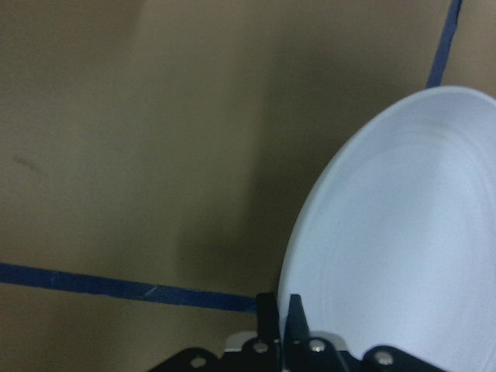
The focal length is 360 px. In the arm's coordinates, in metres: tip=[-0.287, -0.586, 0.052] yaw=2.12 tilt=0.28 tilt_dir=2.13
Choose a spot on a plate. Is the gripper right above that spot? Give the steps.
Plate: pixel (390, 260)
Going straight down, the gripper lands at: (246, 276)
Gap right in the image ≈ 0.079 m
Gap up in the image ≈ 0.008 m
Image right, in the arm's axes = (cos(yaw), sin(yaw)) = (cos(2.12), sin(2.12)) = (-0.522, 0.853)
Image up, in the arm's axes = (-sin(yaw), cos(yaw)) = (-0.853, -0.522)
Move = gap right * image right + gap up * image up = 0.079 * (-0.522, 0.853) + 0.008 * (-0.853, -0.522) = (-0.048, 0.063) m
New position = tip + move = (-0.287, -0.586) + (-0.048, 0.063) = (-0.335, -0.523) m
Distance to move = sqrt((-0.048)^2 + 0.063^2) = 0.079 m
Lined up (within 0.02 m)? 0.079 >= 0.02, so no
